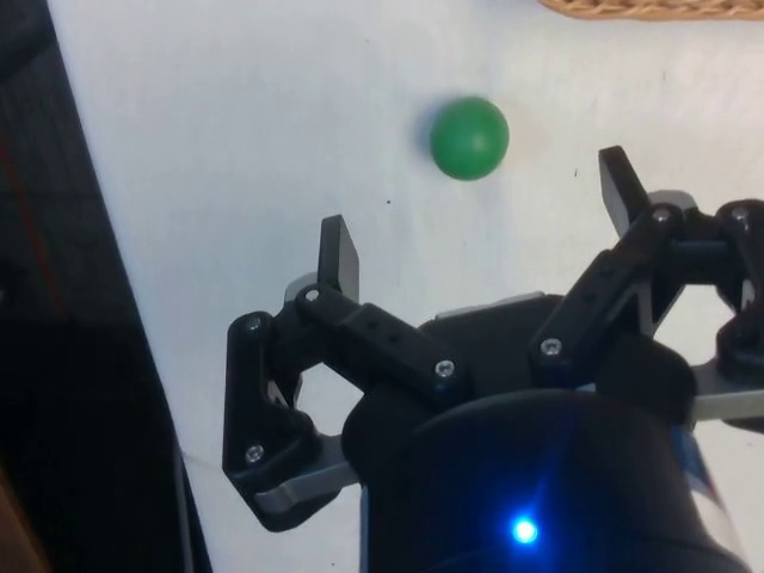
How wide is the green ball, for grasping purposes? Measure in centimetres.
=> The green ball: about 4.0 centimeters.
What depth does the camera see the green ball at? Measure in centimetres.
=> 37.8 centimeters.
